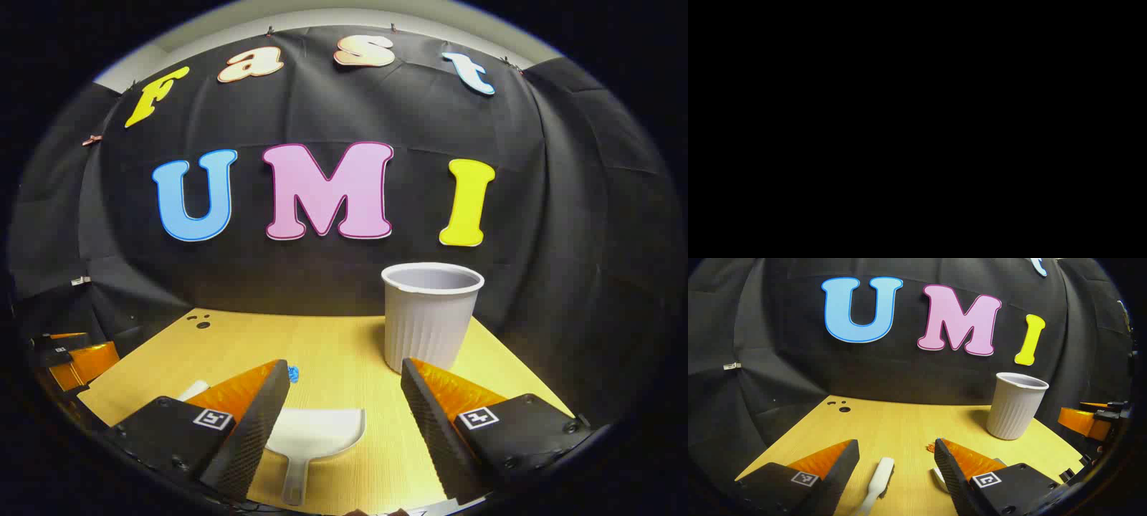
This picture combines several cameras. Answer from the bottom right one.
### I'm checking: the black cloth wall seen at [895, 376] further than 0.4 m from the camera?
Yep

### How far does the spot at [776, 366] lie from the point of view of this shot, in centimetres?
53.1

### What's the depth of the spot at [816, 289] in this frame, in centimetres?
45.7

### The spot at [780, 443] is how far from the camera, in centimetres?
34.4

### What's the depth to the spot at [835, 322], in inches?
21.4

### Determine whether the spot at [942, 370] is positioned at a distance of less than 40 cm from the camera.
Nope

